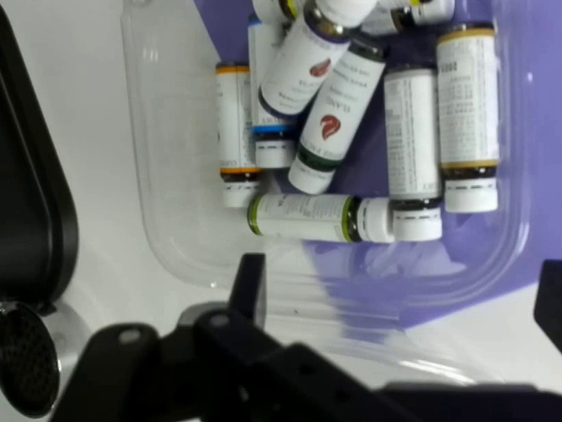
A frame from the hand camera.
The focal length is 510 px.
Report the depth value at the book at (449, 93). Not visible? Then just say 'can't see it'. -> can't see it
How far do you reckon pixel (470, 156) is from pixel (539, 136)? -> approximately 36 millimetres
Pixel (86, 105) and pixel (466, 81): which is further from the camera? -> pixel (86, 105)
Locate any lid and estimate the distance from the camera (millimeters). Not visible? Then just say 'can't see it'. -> (437, 367), 249 millimetres
